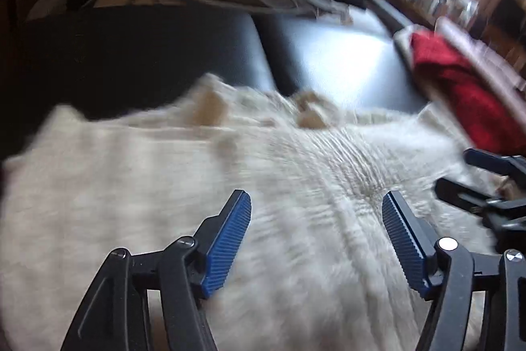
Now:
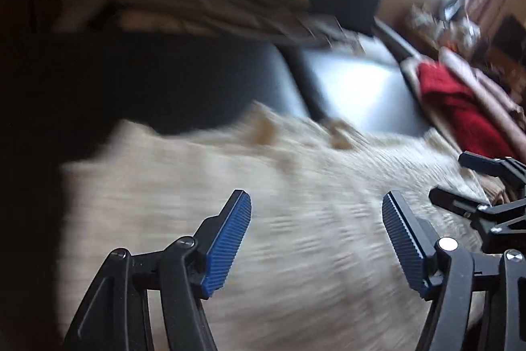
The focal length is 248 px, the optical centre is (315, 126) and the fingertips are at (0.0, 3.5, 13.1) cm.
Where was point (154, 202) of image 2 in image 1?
[70, 199]
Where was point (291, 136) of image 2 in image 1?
[245, 112]
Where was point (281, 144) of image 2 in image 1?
[229, 123]
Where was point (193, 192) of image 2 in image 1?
[111, 187]
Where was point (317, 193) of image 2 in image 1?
[266, 190]
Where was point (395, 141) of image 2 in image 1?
[381, 118]
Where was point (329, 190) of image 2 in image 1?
[285, 185]
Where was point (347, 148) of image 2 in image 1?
[318, 128]
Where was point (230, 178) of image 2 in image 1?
[155, 170]
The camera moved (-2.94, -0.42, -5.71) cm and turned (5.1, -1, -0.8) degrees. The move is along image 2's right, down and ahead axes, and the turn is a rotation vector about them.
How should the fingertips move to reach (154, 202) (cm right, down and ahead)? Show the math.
Match in image 1: (70, 199)
Lens distortion: too large to triangulate
Depth: about 14.4 cm
Right of the camera: about -11.5 cm
Down from the camera: about 5.4 cm
Offset = (right, down, depth) - fingertips = (-11.5, 5.4, 14.4) - (0.0, 3.5, 13.1) = (-11.5, 1.9, 1.3) cm
Between the fingers? no
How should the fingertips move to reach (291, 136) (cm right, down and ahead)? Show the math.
Match in image 1: (245, 112)
Lens distortion: small
Corrected for the turn = (245, 112) rotated by (-5.1, 1, 0.8) degrees = (250, 133)
Parallax in x = 250 - 291 = -41 px
Pixels from centre = 250 - 315 = -65 px
Depth = (focal length * move right - pixels from centre * move ahead) / parallax = (248 * (-2.94) - (-65) * (-5.71)) / (-41) = (-729.12 - 371.15) / (-41) = -1100.27 / (-41) = 26.8 cm
Right of the camera = (x - centre x) * depth / focal length = (291 - 315) * 26.8 / 248 = -2.6 cm
Down from the camera = (y - centre y) * depth / focal length = (136 - 126) * 26.8 / 248 = 1.1 cm
Offset = (right, down, depth) - fingertips = (-2.6, 1.1, 26.8) - (0.0, 3.5, 13.1) = (-2.6, -2.4, 13.7) cm
Between the fingers? no
